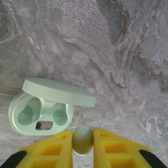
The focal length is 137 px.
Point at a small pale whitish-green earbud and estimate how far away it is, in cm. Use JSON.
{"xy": [83, 139], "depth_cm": 8.6}
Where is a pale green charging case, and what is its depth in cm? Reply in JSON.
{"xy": [40, 117], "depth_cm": 11.7}
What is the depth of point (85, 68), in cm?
15.9
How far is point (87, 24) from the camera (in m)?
0.149
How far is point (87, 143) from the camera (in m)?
0.086
